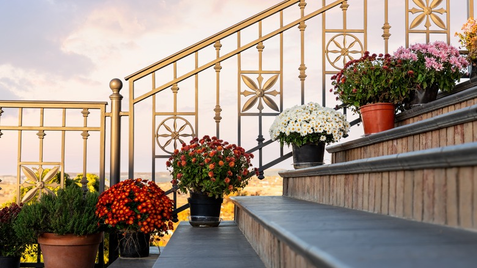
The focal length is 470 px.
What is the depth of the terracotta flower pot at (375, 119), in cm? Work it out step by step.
Edges: (361, 118), (394, 118)
True span ≈ 23.7 cm
Span in the image = 394 - 361 = 33 px
Depth = focal length · true span / span in the image = 470 · 23.7 / 33 = 337.5 cm
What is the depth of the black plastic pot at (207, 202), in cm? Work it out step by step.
Edges: (187, 200), (223, 200)
True span ≈ 25.6 cm
Span in the image = 223 - 187 = 36 px
Depth = focal length · true span / span in the image = 470 · 25.6 / 36 = 334.2 cm
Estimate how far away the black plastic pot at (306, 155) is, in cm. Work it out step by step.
Edges: (292, 155), (324, 155)
True span ≈ 23.5 cm
Span in the image = 324 - 292 = 32 px
Depth = focal length · true span / span in the image = 470 · 23.5 / 32 = 345.2 cm
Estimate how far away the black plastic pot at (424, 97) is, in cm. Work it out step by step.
Edges: (411, 99), (438, 91)
True span ≈ 20.6 cm
Span in the image = √((438 - 411)² + (99 - 91)²) = 28 px
Depth = focal length · true span / span in the image = 470 · 20.6 / 28 = 345.8 cm
